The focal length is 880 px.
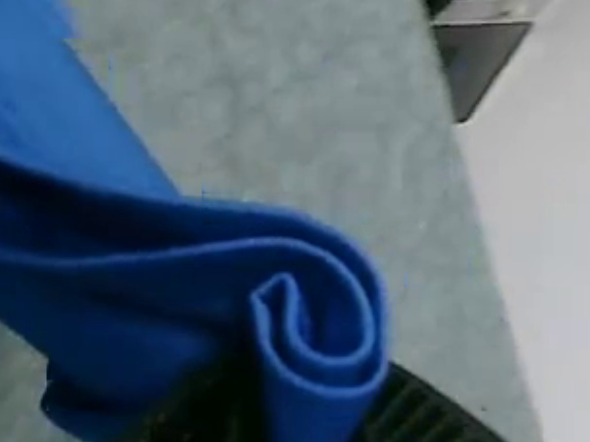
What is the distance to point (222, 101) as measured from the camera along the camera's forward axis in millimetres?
352

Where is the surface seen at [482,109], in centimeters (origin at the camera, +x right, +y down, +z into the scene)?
(26.7, -16.0, 124.6)

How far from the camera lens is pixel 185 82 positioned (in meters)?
0.34

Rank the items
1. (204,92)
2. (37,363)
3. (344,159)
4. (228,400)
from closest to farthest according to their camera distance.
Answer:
(228,400)
(37,363)
(204,92)
(344,159)

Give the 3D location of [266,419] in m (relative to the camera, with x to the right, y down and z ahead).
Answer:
(-0.004, 0.028, 0.126)

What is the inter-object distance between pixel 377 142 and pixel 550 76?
2.911ft

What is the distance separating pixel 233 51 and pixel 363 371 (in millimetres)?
251

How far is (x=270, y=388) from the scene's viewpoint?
12.1 cm

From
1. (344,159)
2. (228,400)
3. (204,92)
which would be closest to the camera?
(228,400)

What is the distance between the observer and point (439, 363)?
49.7cm

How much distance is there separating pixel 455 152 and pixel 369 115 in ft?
0.26

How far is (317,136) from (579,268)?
0.56 m

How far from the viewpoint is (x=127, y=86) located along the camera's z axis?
1.036 feet

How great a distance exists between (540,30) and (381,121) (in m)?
1.06

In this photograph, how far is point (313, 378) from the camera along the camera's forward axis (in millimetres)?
120

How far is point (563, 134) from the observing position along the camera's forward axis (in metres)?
1.09

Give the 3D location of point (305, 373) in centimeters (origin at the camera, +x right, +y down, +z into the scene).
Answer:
(0.1, 2.1, 12.0)

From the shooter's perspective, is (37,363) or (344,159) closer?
(37,363)

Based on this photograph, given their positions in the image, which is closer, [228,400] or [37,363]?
[228,400]

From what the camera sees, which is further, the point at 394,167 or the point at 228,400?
the point at 394,167

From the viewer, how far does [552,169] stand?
1040 mm

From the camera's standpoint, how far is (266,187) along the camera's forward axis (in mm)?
376

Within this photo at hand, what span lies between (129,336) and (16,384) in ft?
0.56
